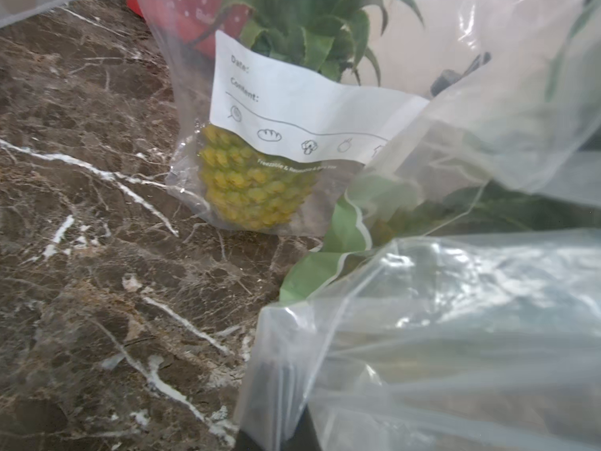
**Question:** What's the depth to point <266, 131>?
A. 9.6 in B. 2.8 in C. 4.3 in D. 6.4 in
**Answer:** D

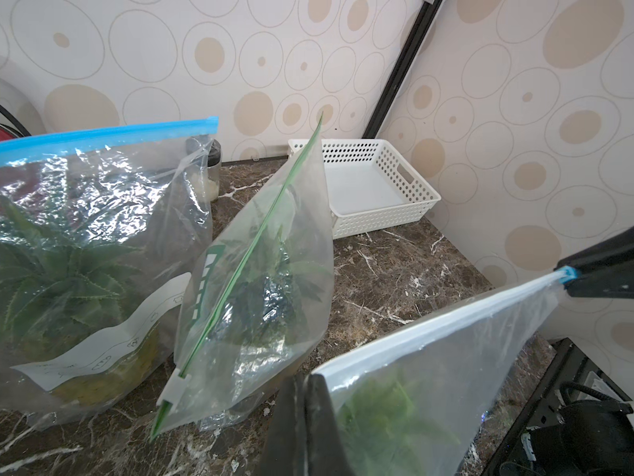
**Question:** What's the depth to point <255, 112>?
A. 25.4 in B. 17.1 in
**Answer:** A

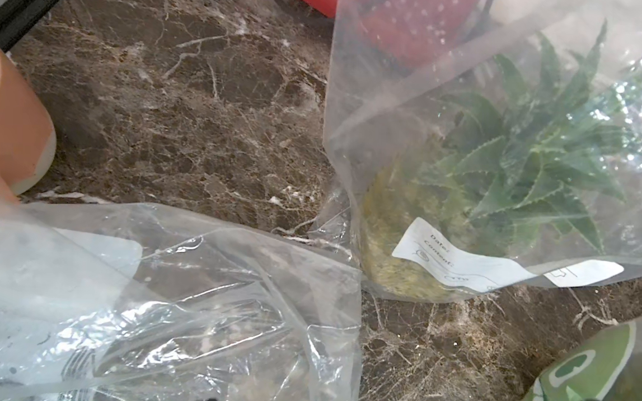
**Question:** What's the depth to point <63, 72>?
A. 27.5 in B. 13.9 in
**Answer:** B

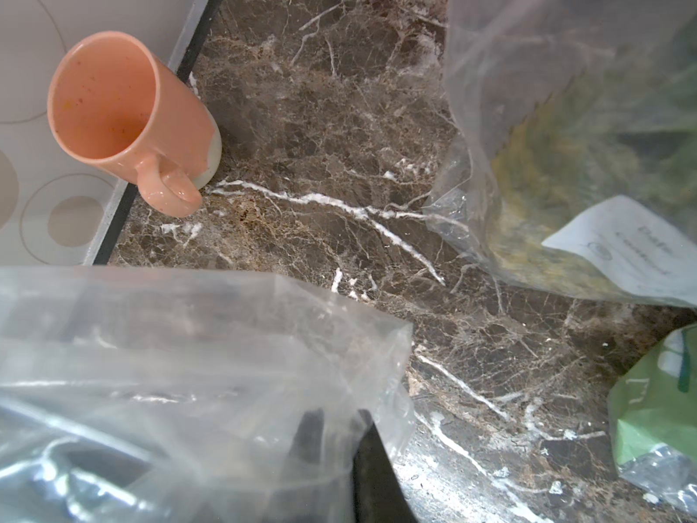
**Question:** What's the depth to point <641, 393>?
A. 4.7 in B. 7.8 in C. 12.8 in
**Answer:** B

